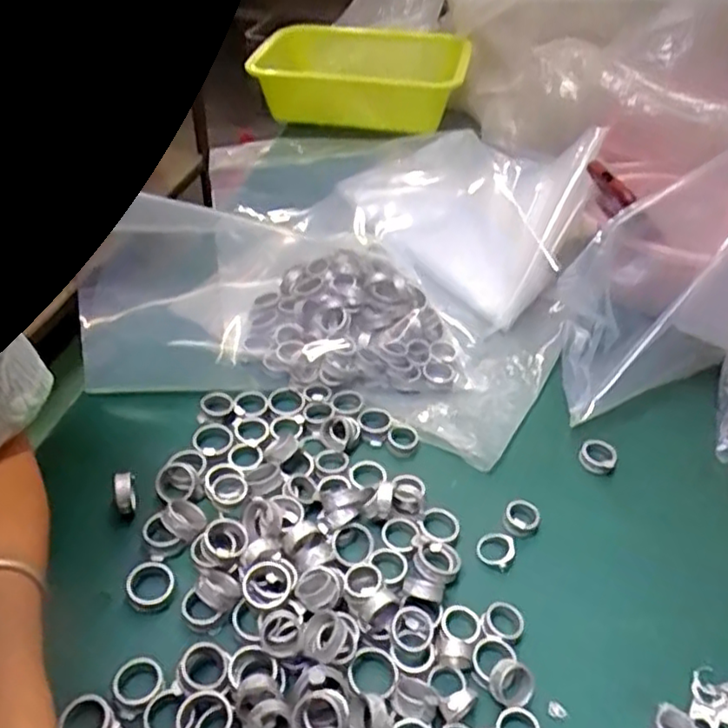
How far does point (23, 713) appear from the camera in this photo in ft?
0.912

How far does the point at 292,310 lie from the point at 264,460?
0.519 ft

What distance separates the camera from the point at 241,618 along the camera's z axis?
37.7cm

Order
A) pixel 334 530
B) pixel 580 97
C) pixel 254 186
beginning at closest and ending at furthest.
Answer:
1. pixel 334 530
2. pixel 580 97
3. pixel 254 186

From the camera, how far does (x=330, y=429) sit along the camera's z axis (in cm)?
48.7

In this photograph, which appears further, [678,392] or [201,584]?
[678,392]

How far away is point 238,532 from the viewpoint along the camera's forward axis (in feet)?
1.358

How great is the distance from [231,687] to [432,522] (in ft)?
0.538

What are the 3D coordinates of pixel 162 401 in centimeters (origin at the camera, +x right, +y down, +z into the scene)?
(-15.4, 2.9, 51.5)

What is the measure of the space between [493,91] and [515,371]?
60.2 centimetres

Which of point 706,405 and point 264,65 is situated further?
point 264,65

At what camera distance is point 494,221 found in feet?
2.249

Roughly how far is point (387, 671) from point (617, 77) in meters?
0.652

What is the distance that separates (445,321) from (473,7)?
650 mm

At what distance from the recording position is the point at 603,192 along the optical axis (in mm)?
591

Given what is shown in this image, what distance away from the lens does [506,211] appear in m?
0.686

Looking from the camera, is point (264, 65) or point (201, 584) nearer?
point (201, 584)

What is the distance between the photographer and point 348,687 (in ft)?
1.148

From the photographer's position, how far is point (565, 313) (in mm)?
586

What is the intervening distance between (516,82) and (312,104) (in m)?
0.280

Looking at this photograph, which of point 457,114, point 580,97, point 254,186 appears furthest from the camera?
point 457,114

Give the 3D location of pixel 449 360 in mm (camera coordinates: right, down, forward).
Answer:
(71, -3, 556)

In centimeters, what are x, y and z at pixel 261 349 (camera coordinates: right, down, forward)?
(-8.3, -1.2, 54.2)
